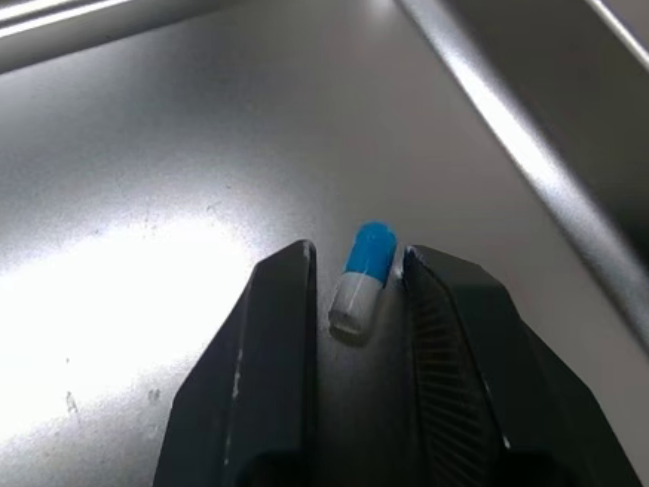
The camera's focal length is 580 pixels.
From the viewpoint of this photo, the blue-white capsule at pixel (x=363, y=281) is 10.1 cm away.
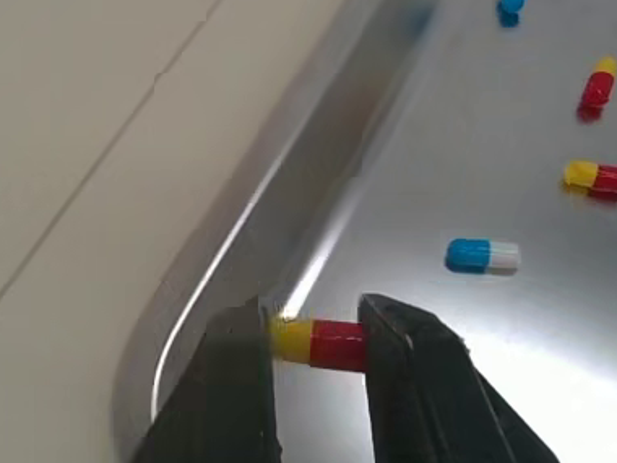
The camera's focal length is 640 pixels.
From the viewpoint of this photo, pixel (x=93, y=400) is 17.5 cm away.
